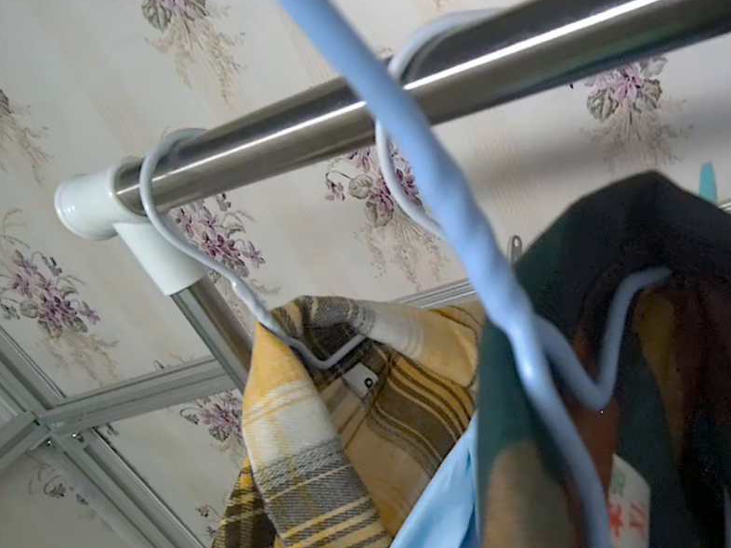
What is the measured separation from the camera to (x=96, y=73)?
68.1cm

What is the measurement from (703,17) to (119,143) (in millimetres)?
634

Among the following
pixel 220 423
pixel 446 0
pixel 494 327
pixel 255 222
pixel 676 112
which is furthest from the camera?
pixel 220 423

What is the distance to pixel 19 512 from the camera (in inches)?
34.43

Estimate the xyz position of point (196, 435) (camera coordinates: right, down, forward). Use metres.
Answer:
(-0.200, 0.196, 0.889)

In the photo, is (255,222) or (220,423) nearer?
(255,222)

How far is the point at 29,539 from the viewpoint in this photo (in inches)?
34.41

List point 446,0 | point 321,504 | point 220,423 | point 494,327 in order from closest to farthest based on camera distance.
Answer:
point 494,327 < point 321,504 < point 446,0 < point 220,423

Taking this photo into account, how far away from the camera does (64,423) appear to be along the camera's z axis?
893mm

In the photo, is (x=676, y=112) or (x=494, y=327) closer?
(x=494, y=327)

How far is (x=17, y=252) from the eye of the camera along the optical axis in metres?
0.817

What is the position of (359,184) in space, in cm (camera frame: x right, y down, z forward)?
(0.3, -7.7, 63.4)

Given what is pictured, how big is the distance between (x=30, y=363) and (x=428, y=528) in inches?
29.06

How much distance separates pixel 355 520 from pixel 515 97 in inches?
7.62

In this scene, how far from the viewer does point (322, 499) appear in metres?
0.298

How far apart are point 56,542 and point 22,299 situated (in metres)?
0.280

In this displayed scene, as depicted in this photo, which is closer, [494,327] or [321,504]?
[494,327]

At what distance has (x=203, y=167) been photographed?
29.9cm

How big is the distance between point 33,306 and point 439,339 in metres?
0.630

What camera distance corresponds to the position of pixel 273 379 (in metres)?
0.311

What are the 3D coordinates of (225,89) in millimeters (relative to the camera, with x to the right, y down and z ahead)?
(-109, -147, 641)

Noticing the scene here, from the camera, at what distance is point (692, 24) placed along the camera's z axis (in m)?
0.151

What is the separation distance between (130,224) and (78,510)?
2.294 ft
